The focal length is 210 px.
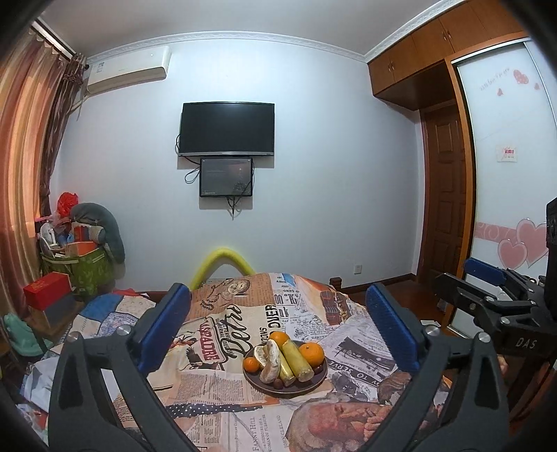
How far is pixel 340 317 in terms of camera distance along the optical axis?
0.665 m

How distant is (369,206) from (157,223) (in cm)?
188.6

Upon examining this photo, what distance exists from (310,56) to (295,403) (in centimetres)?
236.3

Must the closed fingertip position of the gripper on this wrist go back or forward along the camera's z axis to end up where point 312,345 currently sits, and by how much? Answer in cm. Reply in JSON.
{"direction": "forward", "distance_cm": 30.8}

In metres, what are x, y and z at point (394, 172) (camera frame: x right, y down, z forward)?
(1.200, -0.544, 1.963)

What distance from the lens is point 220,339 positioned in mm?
528

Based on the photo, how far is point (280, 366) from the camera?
14.58 inches

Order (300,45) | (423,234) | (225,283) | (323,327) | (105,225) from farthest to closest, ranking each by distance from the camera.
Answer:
(423,234) > (300,45) > (105,225) > (225,283) > (323,327)

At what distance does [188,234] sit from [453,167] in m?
2.533

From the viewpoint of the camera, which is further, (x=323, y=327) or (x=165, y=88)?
(x=165, y=88)

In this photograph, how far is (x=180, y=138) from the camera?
4.549 ft

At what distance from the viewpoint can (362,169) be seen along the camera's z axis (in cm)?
186.3

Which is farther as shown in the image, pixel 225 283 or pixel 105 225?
pixel 105 225

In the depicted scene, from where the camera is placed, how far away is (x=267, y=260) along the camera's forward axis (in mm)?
1761

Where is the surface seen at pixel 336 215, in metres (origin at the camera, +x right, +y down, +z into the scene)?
(0.504, -0.076, 1.857)

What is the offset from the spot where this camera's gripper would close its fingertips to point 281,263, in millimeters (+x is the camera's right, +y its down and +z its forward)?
(16, 293, 1664)

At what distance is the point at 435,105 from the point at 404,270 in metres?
1.954

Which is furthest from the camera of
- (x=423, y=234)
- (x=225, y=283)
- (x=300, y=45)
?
(x=423, y=234)

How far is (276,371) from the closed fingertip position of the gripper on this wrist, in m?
0.352

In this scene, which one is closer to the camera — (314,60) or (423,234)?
(314,60)

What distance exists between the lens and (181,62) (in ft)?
4.359

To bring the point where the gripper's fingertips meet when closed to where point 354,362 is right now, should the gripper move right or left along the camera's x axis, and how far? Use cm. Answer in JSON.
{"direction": "right", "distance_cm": 18.4}

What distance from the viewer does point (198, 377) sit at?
0.355m

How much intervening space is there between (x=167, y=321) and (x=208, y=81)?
190.3 centimetres

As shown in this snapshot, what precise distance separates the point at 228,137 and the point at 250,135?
0.563 feet

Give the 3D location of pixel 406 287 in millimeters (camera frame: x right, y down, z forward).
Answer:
(1432, 709, 2041)

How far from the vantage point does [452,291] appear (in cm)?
10.6
